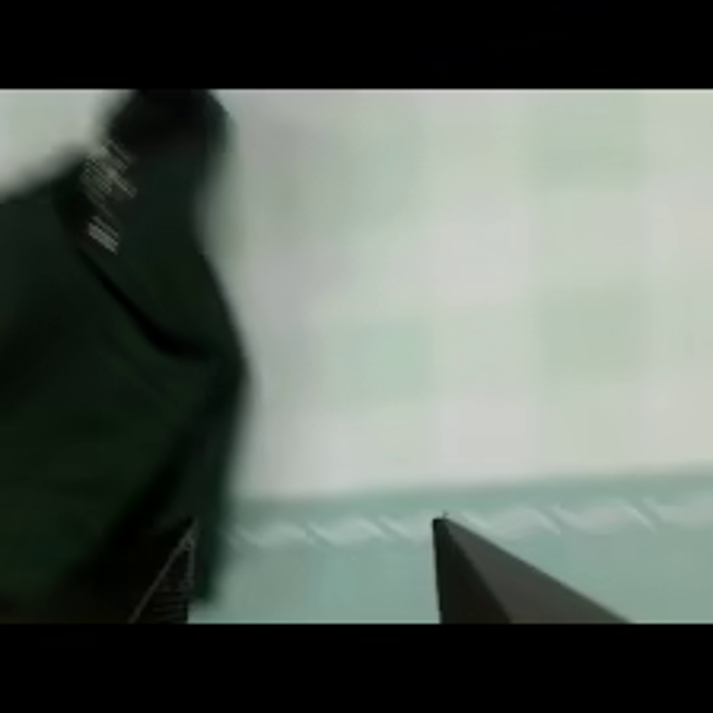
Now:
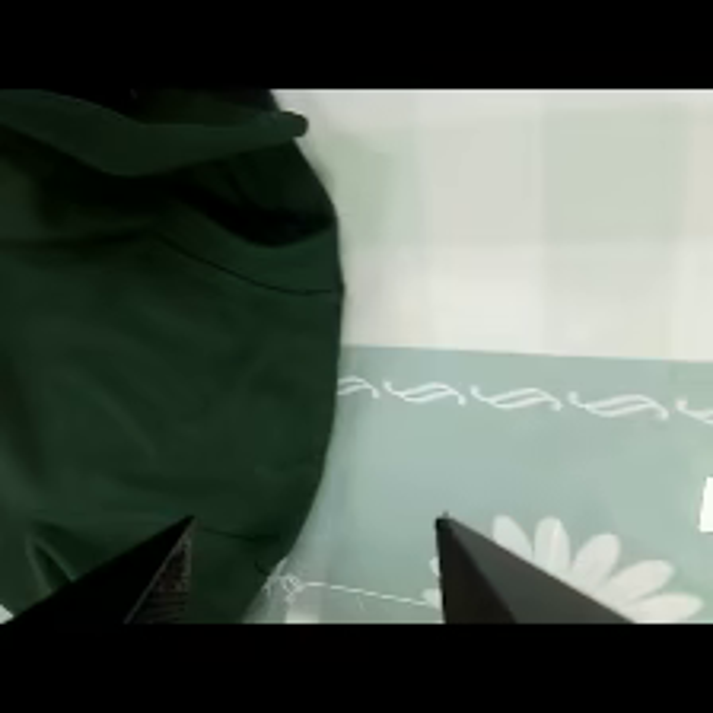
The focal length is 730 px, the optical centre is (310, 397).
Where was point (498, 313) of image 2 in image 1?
[505, 451]
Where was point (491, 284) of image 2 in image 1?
[497, 425]
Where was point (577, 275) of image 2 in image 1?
[569, 410]
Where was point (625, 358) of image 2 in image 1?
[621, 481]
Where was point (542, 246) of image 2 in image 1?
[537, 387]
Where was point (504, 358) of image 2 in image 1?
[515, 493]
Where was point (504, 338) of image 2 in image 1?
[513, 474]
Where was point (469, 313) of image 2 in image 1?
[480, 453]
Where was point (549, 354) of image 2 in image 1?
[554, 485]
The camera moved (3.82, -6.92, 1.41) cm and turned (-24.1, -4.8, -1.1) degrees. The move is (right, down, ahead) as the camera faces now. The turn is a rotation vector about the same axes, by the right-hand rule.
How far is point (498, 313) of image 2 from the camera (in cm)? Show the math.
Same point in image 1: (505, 451)
Lens distortion: small
With the camera's turn undone = (505, 451) rotated by (24.1, 4.8, 1.1) degrees = (589, 135)
Shift in y = 135 - 313 = -178 px
Pixels from centre = 135 - 397 = -262 px
Depth = (focal length * move down - pixels from centre * move ahead) / shift = (730 * (-6.92) - (-262) * 1.41) / (-178) = (-5051.6 - (-369.42)) / (-178) = -4682.18 / (-178) = 26.3 cm
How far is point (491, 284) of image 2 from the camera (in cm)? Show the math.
Same point in image 1: (497, 425)
Lens distortion: small
With the camera's turn undone = (497, 425) rotated by (24.1, 4.8, 1.1) degrees = (584, 104)
Shift in y = 104 - 284 = -180 px
Pixels from centre = 104 - 397 = -293 px
Depth = (focal length * move down - pixels from centre * move ahead) / shift = (730 * (-6.92) - (-293) * 1.41) / (-180) = (-5051.6 - (-413.13)) / (-180) = -4638.47 / (-180) = 25.8 cm
